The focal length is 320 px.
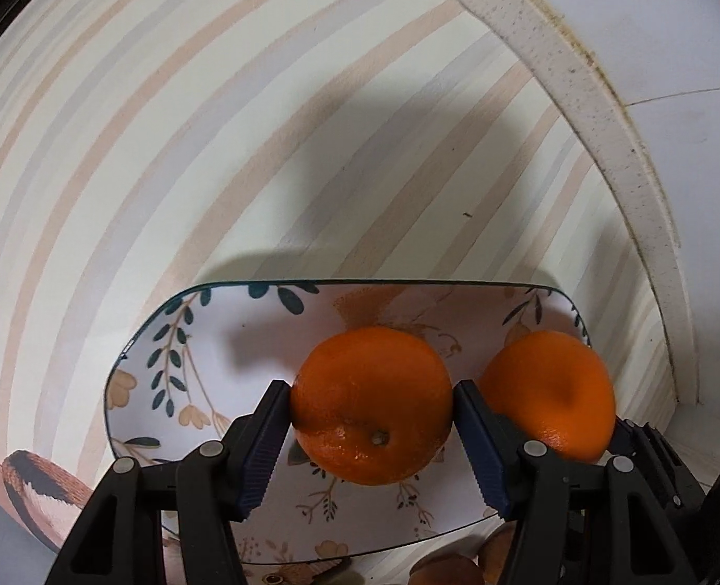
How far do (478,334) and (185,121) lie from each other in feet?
0.593

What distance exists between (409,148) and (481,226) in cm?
5.7

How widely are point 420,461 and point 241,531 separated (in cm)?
11.6

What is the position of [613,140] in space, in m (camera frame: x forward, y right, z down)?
(0.156, 0.179, -0.111)

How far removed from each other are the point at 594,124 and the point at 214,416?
29.5 centimetres

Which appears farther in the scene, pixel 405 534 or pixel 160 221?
pixel 405 534

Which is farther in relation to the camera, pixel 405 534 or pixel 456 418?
pixel 405 534

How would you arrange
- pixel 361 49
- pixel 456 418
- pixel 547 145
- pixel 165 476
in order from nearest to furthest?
pixel 165 476 < pixel 456 418 < pixel 361 49 < pixel 547 145

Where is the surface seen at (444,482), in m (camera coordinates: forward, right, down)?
(0.173, 0.053, 0.121)

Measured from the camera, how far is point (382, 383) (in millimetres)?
103

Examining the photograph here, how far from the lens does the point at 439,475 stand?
0.171 meters

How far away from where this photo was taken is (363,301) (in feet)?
0.418

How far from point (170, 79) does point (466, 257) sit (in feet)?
0.595

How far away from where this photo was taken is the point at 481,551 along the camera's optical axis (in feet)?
0.675

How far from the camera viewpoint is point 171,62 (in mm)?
109

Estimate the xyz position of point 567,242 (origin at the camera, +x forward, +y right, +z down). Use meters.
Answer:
(0.185, 0.141, -0.035)

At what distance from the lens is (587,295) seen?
198mm

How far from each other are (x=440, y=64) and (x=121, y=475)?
0.225 meters

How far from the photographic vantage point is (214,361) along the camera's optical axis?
4.96 inches

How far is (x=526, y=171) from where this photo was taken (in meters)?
0.168

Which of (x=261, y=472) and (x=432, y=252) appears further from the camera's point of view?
(x=432, y=252)

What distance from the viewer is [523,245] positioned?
174 millimetres

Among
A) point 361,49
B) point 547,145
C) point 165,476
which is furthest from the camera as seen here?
point 547,145
